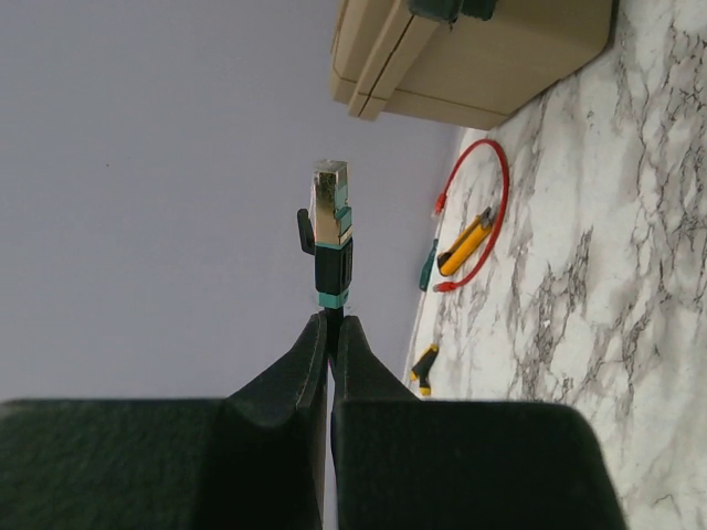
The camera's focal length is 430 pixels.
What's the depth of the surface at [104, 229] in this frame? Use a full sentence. The camera sees the surface at [104, 229] at a depth of 24.2 inches.
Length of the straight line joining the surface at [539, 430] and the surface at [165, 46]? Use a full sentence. The distance of the surface at [539, 430] from the surface at [165, 46] is about 27.4 inches.
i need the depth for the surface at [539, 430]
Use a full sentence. The depth of the surface at [539, 430] is 1.3 inches.
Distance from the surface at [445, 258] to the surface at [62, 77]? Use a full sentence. The segment joining the surface at [62, 77] and the surface at [445, 258] has a length of 22.3 inches.
